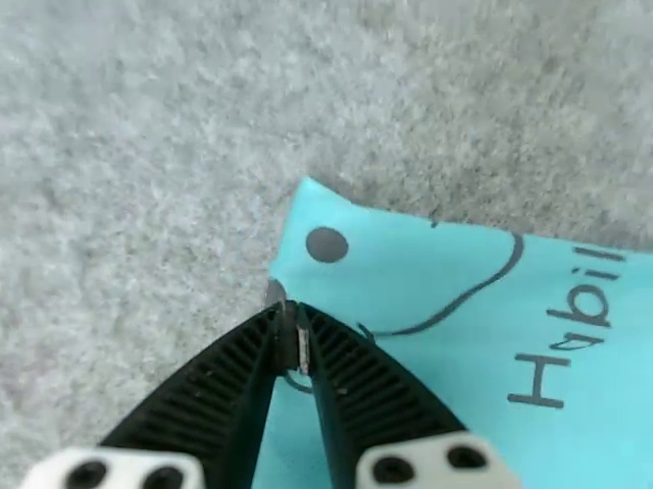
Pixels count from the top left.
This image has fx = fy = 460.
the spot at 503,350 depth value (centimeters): 13.4
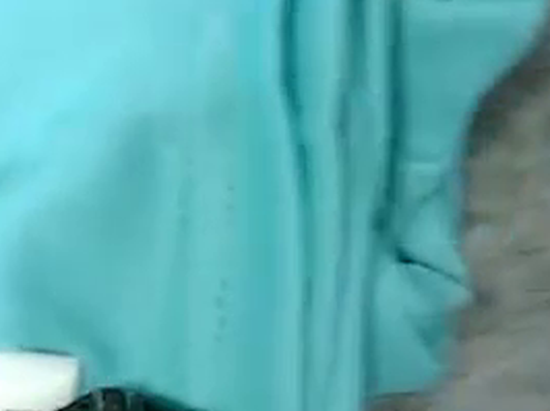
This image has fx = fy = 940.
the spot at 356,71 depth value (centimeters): 13.0
